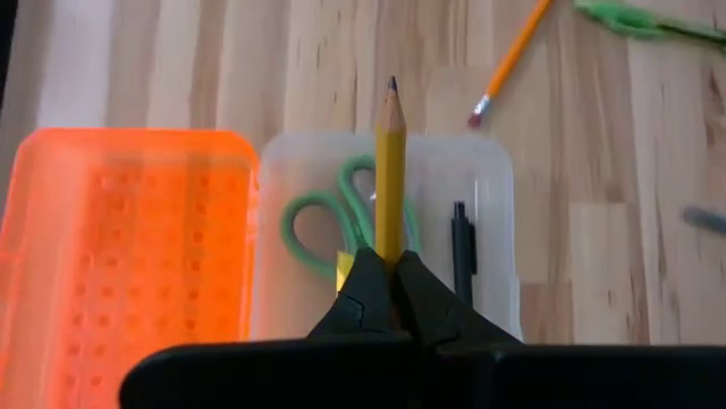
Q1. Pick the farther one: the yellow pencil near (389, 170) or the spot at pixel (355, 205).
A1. The spot at pixel (355, 205).

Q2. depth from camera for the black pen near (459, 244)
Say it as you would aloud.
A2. Twenty-one centimetres.

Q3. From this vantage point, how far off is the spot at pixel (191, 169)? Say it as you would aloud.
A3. Twenty-three centimetres.

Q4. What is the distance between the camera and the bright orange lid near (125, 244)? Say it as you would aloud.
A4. Twenty-two centimetres.

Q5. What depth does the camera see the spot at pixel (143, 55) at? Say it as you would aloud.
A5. Twenty-four centimetres.

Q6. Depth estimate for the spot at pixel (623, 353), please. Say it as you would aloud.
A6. Three centimetres.

